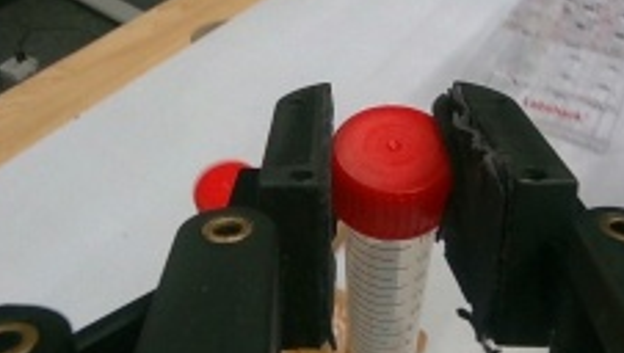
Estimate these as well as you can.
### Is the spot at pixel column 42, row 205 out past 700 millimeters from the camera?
no

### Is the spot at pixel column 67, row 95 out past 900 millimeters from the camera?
no

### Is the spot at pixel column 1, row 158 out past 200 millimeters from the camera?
yes

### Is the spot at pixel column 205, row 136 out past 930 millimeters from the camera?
no

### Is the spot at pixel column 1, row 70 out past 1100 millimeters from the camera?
yes

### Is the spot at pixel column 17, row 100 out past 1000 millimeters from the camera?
no

